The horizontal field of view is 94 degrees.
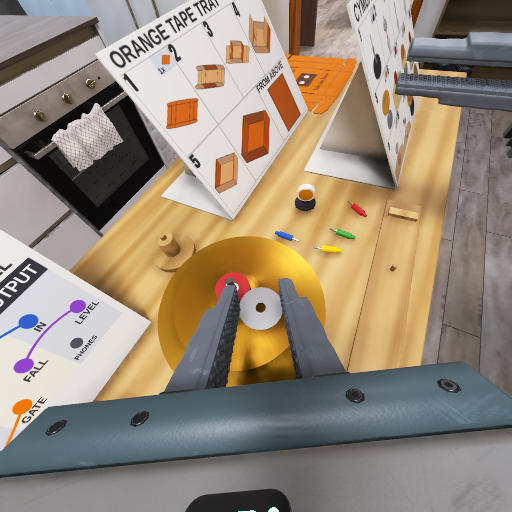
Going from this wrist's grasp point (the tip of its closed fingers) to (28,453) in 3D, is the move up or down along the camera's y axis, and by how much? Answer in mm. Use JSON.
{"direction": "down", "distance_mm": 16}

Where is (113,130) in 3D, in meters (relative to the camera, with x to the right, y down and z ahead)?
(-0.673, -0.593, 1.132)

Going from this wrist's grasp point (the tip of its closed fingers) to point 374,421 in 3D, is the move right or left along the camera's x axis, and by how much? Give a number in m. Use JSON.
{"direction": "right", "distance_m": 0.025}

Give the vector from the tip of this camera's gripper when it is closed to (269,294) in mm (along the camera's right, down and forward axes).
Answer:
(9, 1, 6)

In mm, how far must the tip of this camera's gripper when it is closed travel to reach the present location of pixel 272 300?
13

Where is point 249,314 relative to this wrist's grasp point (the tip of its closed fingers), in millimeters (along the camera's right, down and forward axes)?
(-8, 16, -2)

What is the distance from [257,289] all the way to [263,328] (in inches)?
1.39

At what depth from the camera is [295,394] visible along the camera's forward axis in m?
0.066

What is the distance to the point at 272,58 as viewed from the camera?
549 millimetres

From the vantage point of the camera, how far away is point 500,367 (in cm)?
98.8

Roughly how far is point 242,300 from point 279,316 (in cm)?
3.5

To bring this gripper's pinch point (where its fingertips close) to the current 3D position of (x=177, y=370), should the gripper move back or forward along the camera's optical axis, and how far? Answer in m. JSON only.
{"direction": "back", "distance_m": 0.105}

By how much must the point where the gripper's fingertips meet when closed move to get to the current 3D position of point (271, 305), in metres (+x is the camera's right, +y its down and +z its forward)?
(0.011, 0.009, 0.000)

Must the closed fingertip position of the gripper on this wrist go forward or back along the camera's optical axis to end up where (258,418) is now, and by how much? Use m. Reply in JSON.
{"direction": "back", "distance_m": 0.145}

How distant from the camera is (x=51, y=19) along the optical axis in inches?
41.57

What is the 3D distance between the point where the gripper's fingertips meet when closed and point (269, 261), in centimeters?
8.9

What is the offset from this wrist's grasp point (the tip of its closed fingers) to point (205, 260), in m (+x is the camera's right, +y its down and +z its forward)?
(-0.066, -0.028, 0.097)

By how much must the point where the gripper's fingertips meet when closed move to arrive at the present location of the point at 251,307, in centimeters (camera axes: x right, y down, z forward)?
(-0.6, 1.1, 0.2)

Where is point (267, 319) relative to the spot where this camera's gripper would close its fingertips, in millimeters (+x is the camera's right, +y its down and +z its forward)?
(7, 20, -6)

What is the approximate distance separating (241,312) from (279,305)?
0.033 metres
